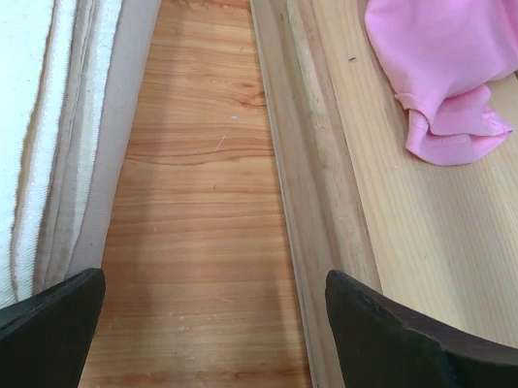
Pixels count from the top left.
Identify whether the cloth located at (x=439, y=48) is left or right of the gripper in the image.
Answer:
I'm going with right.
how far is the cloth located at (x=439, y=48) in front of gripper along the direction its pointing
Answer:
Something like 0.185 m.
